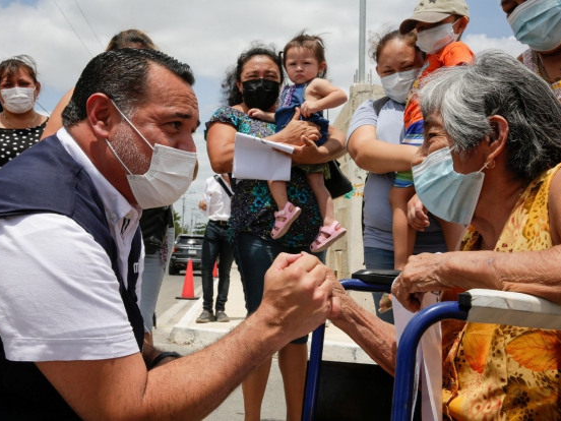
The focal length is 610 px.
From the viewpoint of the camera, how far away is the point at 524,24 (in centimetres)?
266

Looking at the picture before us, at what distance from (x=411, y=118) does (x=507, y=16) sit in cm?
63

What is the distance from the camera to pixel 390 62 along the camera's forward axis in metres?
3.49

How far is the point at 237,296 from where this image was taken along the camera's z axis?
11.3m

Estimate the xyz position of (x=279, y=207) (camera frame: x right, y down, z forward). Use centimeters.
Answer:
(0, -1, 326)

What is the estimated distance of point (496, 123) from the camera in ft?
6.09

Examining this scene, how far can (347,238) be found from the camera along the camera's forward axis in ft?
25.6

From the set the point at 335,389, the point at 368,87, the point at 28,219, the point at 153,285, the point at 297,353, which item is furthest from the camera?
the point at 368,87

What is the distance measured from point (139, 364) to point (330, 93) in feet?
8.62

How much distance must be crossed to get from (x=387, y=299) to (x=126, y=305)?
109 centimetres

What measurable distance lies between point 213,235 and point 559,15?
5413mm

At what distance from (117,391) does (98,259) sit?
0.31 meters

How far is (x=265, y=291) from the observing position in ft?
5.33

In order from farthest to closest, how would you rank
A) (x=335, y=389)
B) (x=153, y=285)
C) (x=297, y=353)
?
(x=153, y=285)
(x=297, y=353)
(x=335, y=389)

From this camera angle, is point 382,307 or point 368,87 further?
point 368,87

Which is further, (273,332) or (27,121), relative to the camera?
(27,121)

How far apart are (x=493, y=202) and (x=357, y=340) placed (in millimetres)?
689

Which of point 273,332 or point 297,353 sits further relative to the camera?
point 297,353

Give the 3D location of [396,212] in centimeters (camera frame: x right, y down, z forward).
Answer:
(59, 1, 307)

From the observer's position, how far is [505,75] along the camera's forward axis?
6.15 feet

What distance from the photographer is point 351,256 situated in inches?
283

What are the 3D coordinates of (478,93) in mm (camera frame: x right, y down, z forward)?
(609, -362, 1878)

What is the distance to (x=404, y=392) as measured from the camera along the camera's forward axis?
148 cm
